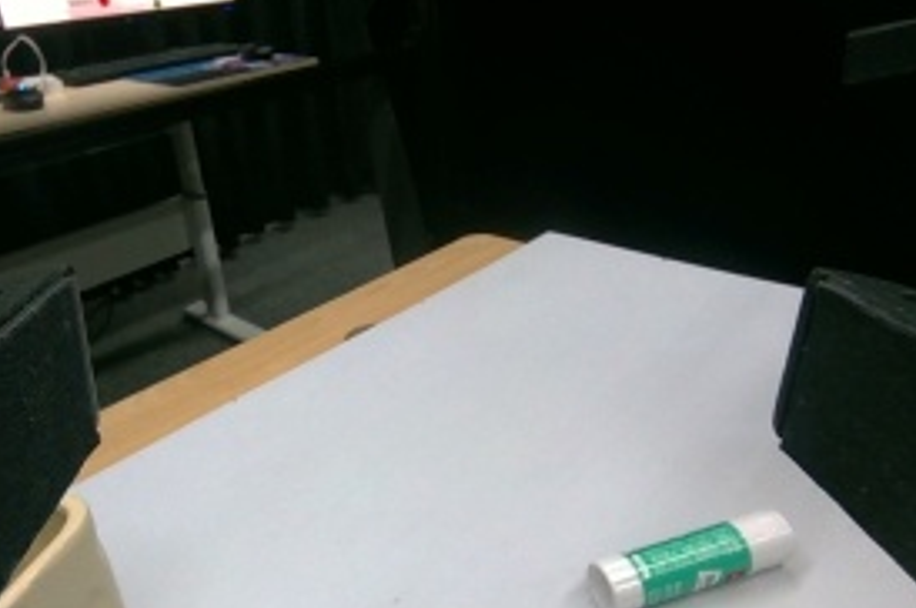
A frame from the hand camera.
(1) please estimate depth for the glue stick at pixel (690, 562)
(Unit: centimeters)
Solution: Its depth is about 32.7cm.
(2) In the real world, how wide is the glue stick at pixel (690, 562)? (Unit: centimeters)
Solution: 2.6cm
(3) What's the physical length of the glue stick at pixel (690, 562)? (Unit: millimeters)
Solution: Looks like 99mm.
